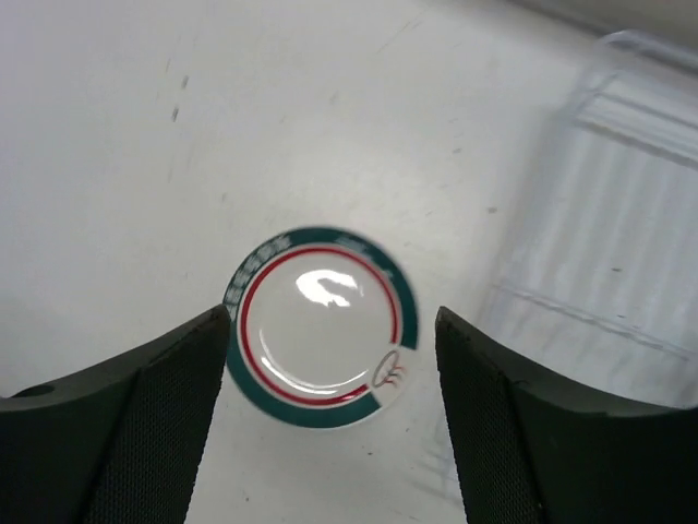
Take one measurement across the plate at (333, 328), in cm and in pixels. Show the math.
Physical size ≈ 20.5 cm
Edge pixels: (321, 227), (321, 428)
Size in pixels = 428 − 227 = 201 px
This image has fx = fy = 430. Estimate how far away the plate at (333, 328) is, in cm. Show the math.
Distance from the camera = focal length × physical size ÷ size in pixels = 430 × 20.5 ÷ 201 = 43.9 cm
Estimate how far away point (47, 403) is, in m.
0.07
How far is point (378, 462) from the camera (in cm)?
43.7
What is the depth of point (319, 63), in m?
0.47
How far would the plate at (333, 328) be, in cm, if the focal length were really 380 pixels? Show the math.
Distance from the camera = focal length × physical size ÷ size in pixels = 380 × 20.5 ÷ 201 = 38.8 cm
